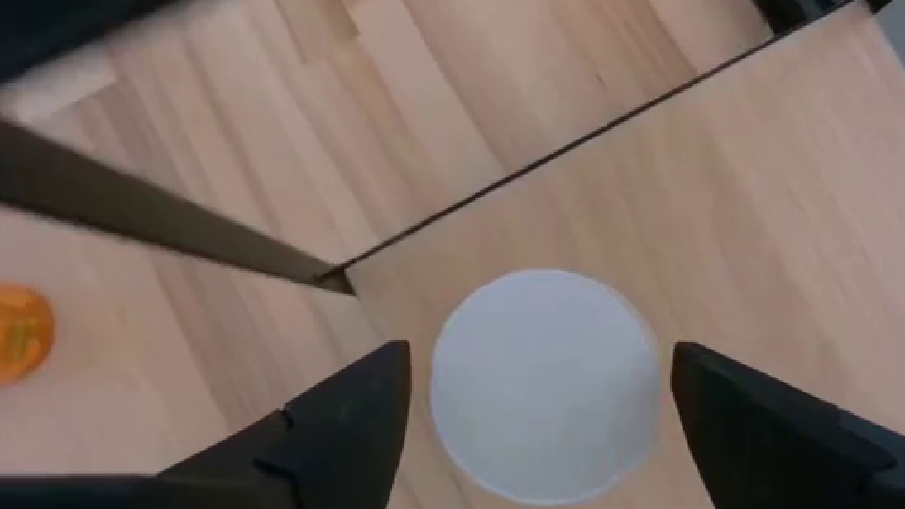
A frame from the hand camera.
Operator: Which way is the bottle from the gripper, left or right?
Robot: Left, that's it.
